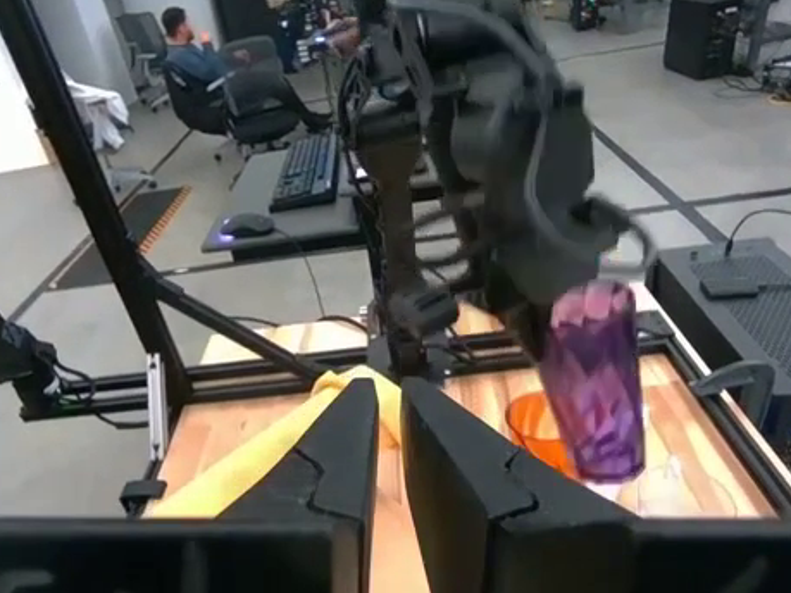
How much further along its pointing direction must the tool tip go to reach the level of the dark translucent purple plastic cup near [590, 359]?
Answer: 0.276 meters
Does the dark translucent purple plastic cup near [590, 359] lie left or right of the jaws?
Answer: Right
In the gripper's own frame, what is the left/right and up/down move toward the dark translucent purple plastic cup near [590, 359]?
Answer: 0.174 meters to the right, then 0.128 meters down
